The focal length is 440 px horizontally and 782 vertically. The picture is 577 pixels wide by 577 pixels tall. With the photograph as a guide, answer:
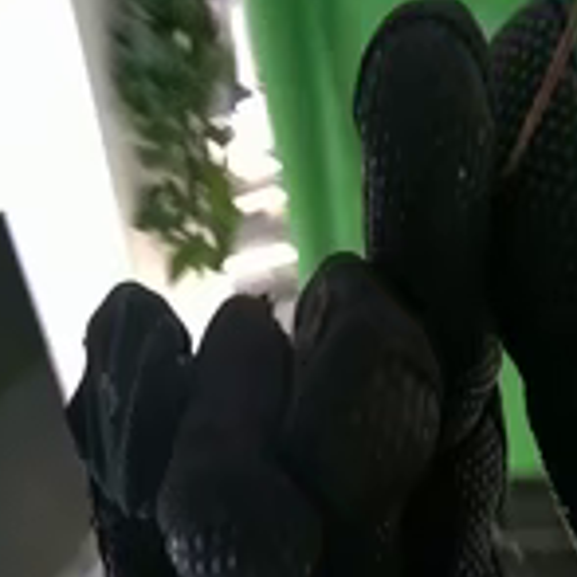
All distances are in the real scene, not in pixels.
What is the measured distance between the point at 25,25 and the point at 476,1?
225.7 centimetres

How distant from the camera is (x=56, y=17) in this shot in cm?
234.2

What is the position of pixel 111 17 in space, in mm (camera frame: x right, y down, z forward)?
(-953, -822, 2464)

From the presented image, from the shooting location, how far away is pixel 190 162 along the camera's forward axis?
2633 millimetres

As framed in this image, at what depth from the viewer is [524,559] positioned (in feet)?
7.94

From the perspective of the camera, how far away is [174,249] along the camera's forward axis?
274.3cm

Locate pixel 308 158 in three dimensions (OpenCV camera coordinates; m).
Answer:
(0.064, -0.232, 1.435)

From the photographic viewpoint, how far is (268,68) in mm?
1414

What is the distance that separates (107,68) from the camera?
245.7cm

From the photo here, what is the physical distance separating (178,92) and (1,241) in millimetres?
1886

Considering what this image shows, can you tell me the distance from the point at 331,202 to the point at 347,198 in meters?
0.05

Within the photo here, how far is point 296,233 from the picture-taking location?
1.49 m

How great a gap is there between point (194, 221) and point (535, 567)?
2256mm

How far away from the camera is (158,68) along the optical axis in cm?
250.9

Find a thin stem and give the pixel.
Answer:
[551, 80]
